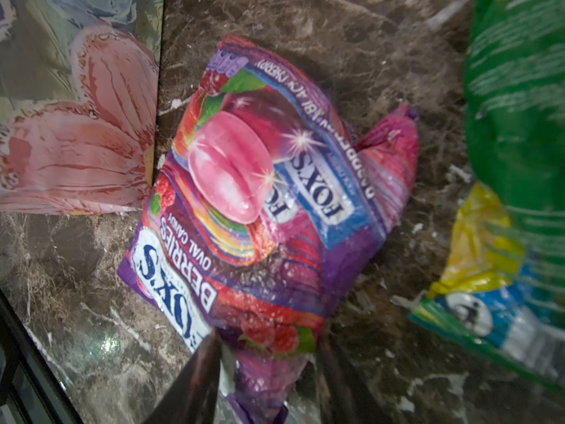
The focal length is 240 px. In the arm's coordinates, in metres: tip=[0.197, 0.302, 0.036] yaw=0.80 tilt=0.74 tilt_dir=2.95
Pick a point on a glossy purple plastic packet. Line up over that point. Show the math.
Glossy purple plastic packet: pixel (259, 220)
Where the gripper would land: (265, 345)
Offset right in the image ≈ 0.007 m, after correcting for the viewing angle (in raw pixels, the point is left of the landing spot)
Offset up in the image ≈ 0.044 m
Image right, in the arm's axes = (cos(yaw), sin(yaw)) = (cos(0.80), sin(0.80)) = (0.697, 0.717)
Image up, in the arm's axes = (-sin(yaw), cos(yaw)) = (-0.717, 0.697)
Move = offset right × image right + offset up × image up = 0.007 × (0.697, 0.717) + 0.044 × (-0.717, 0.697) = (-0.027, 0.036) m
Target = tip + move = (0.197, 0.302) + (-0.027, 0.036) = (0.170, 0.338) m
Length of the move = √((-0.027)² + 0.036²) = 0.045 m
Lined up before moving (within 0.02 m)? 0.045 ≥ 0.02, so no
